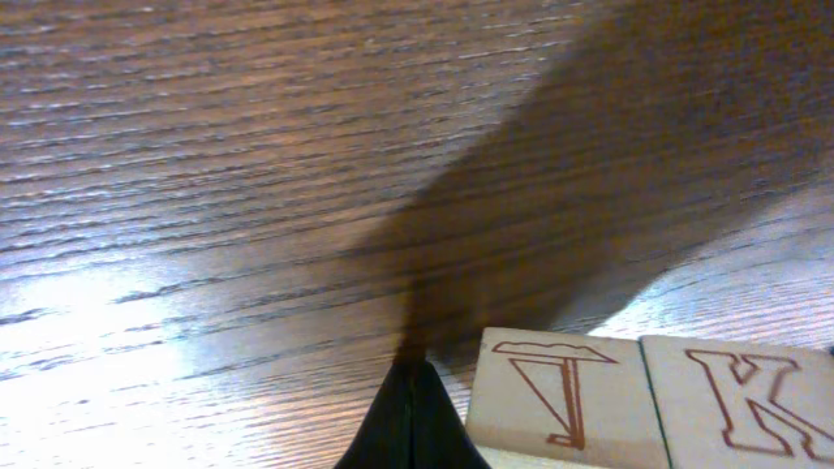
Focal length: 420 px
Operator: What's the fingertip-to-target distance if the target is the block at (x=560, y=404)? (Unit: centimeters) Answer in JSON.
Robot: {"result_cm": 3.4}
